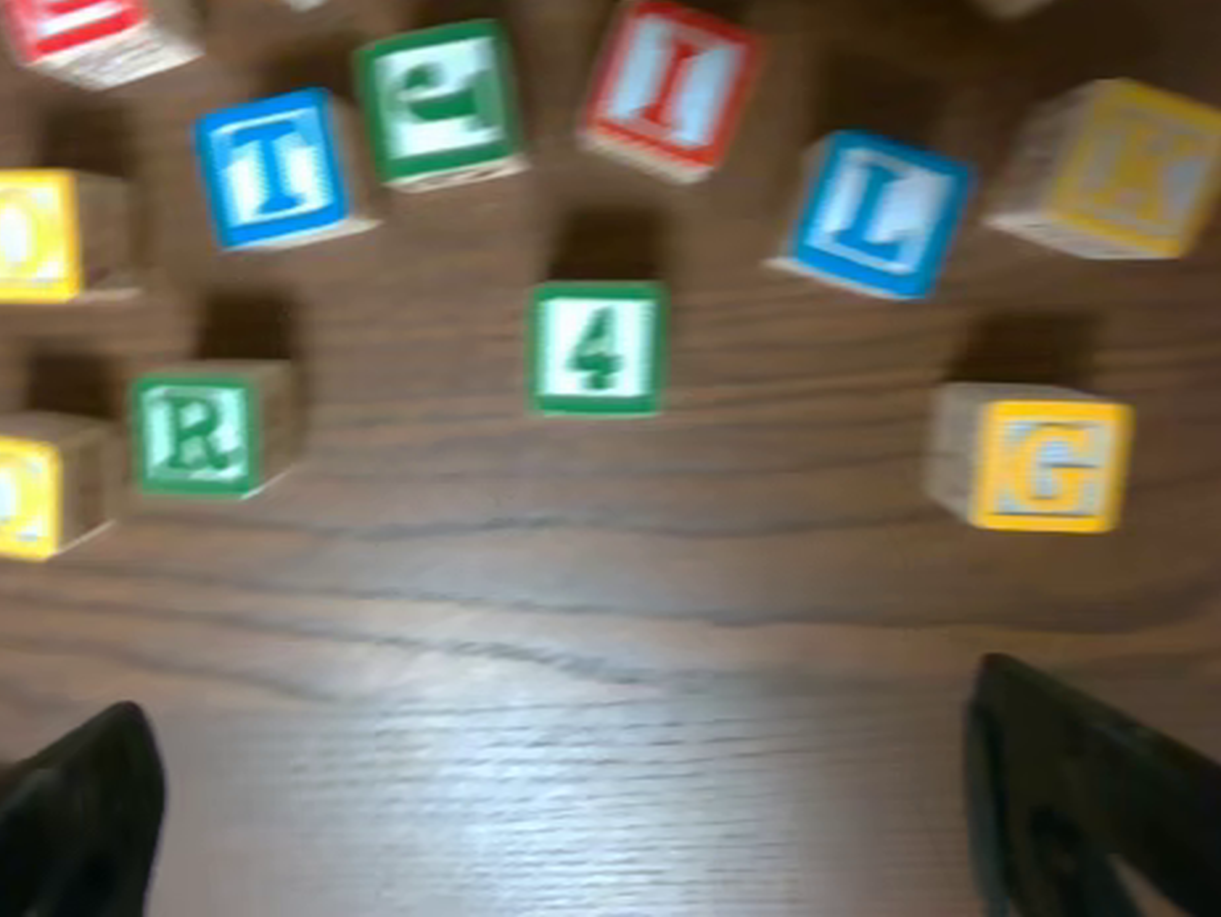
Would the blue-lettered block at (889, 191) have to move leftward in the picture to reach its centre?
Yes.
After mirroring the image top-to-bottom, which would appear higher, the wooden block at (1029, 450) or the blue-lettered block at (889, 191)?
The wooden block.
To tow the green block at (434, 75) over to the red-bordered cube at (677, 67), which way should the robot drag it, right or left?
Right.
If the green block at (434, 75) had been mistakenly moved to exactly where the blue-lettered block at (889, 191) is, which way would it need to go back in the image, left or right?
Left.
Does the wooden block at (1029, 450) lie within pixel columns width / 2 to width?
Yes.
